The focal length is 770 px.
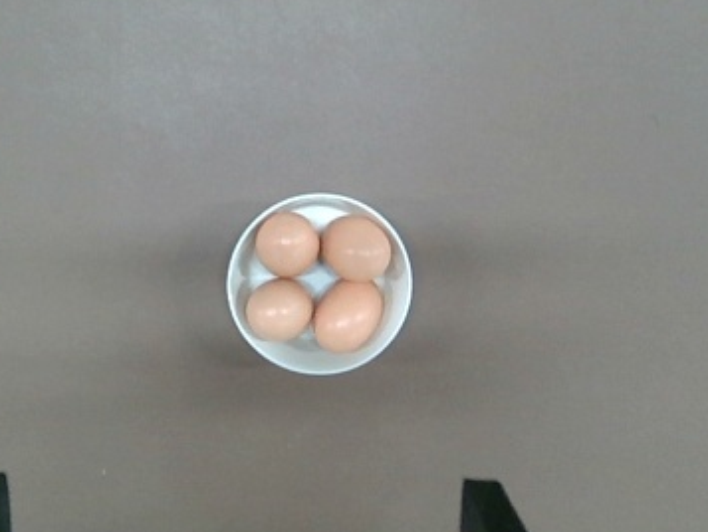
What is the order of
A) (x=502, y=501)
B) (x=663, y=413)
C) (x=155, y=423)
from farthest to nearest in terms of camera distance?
(x=663, y=413)
(x=155, y=423)
(x=502, y=501)

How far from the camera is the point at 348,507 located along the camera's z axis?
1.922 feet

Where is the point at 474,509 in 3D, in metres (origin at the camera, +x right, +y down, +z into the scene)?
(0.021, 0.043, 0.141)

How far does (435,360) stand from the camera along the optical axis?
57.1cm

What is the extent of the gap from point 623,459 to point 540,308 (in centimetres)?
13.5

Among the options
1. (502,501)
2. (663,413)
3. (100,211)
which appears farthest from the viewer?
(663,413)

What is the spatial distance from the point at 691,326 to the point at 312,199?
0.297 m

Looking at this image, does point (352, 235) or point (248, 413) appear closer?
point (352, 235)

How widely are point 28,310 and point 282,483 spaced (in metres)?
0.224

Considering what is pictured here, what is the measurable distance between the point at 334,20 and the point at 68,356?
30.2 centimetres

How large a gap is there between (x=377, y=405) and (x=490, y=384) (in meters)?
0.085

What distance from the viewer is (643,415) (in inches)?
23.48

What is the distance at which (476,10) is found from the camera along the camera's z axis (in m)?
0.526

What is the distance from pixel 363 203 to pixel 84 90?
0.209 m

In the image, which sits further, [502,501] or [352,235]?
[352,235]

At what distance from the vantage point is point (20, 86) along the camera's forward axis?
50.2 centimetres

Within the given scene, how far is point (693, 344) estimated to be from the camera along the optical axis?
0.590m

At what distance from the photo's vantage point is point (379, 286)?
0.526 meters

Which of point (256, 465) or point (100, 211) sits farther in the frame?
point (256, 465)

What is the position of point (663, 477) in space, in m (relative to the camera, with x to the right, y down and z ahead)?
(0.232, 0.158, 0.608)

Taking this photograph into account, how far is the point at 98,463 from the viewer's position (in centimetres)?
55.9

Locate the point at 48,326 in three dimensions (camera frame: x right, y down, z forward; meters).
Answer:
(-0.218, 0.043, 0.535)

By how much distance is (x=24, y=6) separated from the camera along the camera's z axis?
492 mm
